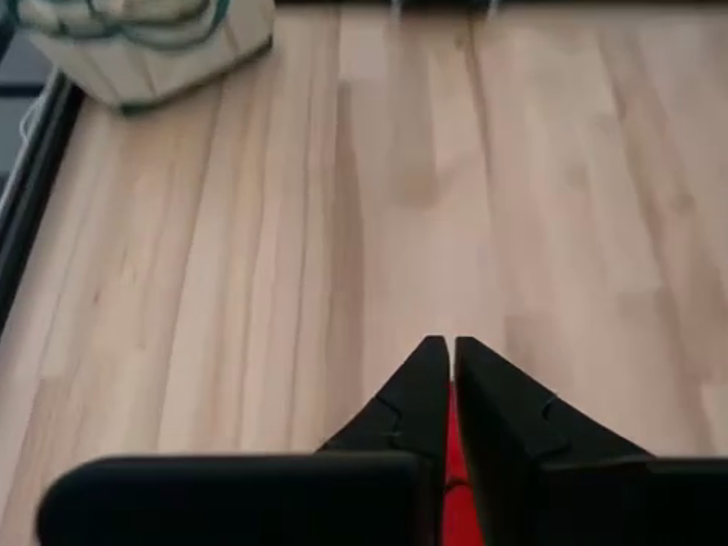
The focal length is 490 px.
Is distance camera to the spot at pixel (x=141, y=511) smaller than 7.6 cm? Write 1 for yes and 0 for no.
1

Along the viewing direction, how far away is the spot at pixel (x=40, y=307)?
40.6 cm

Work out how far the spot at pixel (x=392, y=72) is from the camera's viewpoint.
50.4 cm

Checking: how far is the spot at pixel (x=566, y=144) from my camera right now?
45.1 cm

